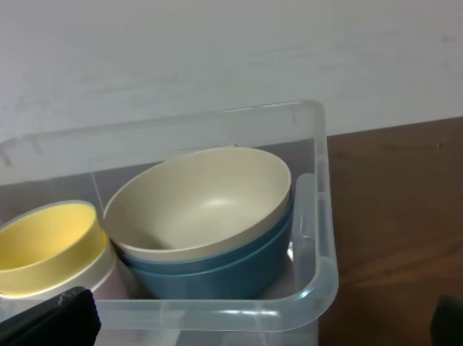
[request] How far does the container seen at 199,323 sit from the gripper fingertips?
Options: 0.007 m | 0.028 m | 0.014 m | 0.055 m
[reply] 0.055 m
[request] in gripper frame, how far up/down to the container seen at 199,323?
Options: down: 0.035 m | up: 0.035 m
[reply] down: 0.035 m
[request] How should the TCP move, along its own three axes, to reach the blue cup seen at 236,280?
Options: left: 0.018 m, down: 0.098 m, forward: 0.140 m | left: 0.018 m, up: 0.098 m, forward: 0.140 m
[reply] left: 0.018 m, down: 0.098 m, forward: 0.140 m
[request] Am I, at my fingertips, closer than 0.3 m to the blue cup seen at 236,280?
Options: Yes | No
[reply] Yes
